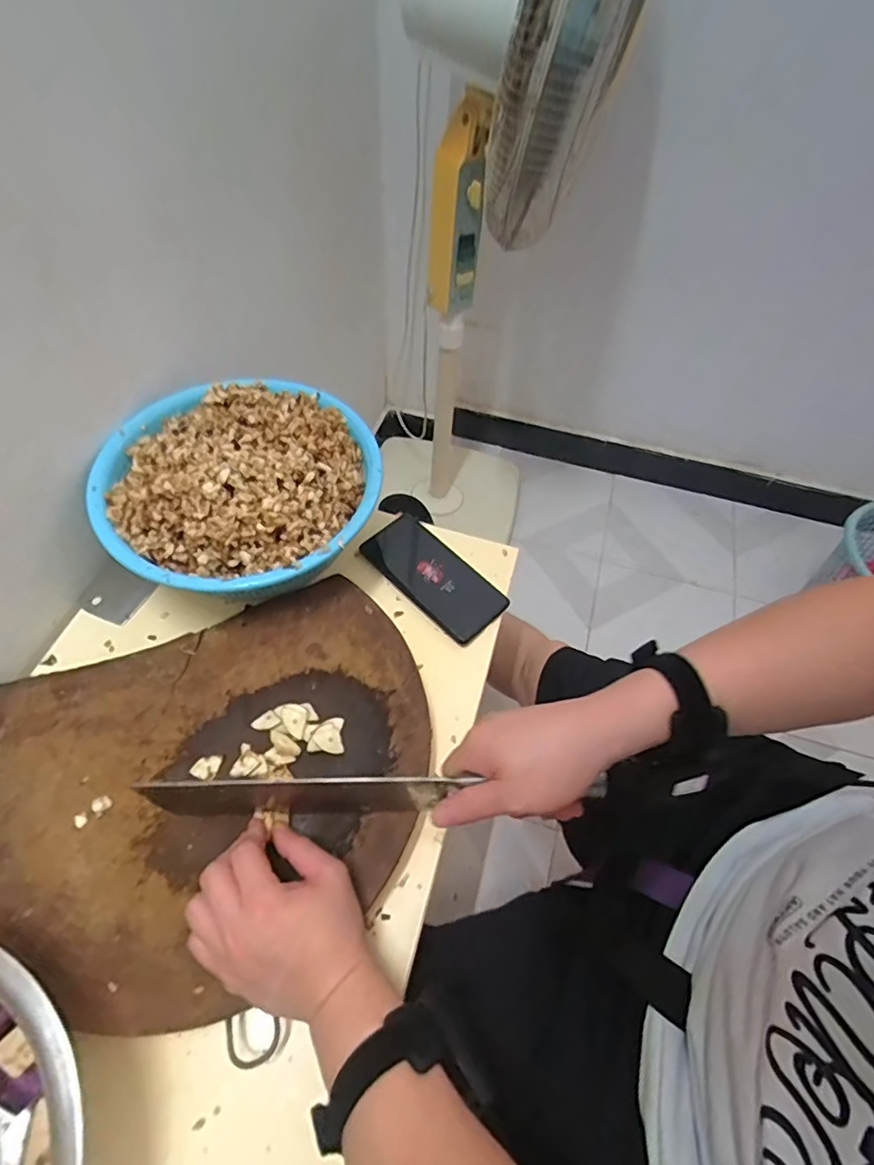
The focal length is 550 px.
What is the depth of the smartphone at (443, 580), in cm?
58.8
